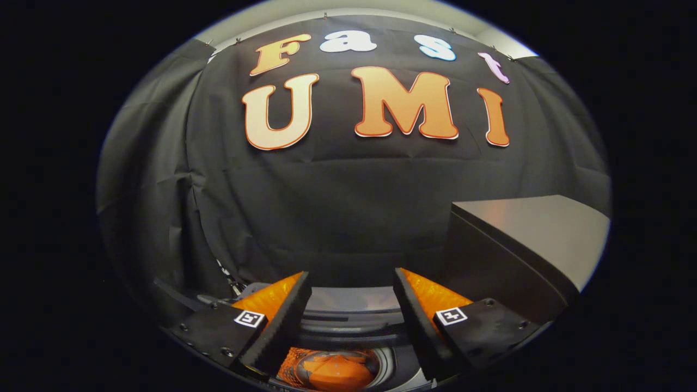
Q1. Out of the spot at pixel (271, 301) and the spot at pixel (342, 250), which one is the farther away? Reply in plain English.
A1. Between the spot at pixel (271, 301) and the spot at pixel (342, 250), the greater distance from the camera belongs to the spot at pixel (342, 250).

Q2. In three-dimensional space, how far apart are the spot at pixel (425, 237) and the spot at pixel (369, 168)? (in millimetres) Roughly is fine. Reply in plain English.
A2. The vector from the spot at pixel (425, 237) to the spot at pixel (369, 168) has a length of 253 mm.

Q3. Is it more than 500 mm from the camera to the spot at pixel (369, 168)? Return a boolean.
A3. False

Q4. How much distance separates the camera from the spot at pixel (375, 179)? (in millimetres) Roughly is fine. Reply in plain English.
A4. Relative to the camera, the spot at pixel (375, 179) sits at a depth of 406 mm.

Q5. Along the viewing direction, how far away is the spot at pixel (425, 237)? (in millimetres) Roughly is fine. Reply in plain English.
A5. The range from the camera to the spot at pixel (425, 237) is 431 mm.

Q6. i need the depth for the spot at pixel (422, 146)
(in millimetres) Roughly is fine. Reply in plain English.
A6. The z-distance from the camera to the spot at pixel (422, 146) is 383 mm.

Q7. More than 200 mm between the camera and the spot at pixel (274, 159)? Return a boolean.
A7. True

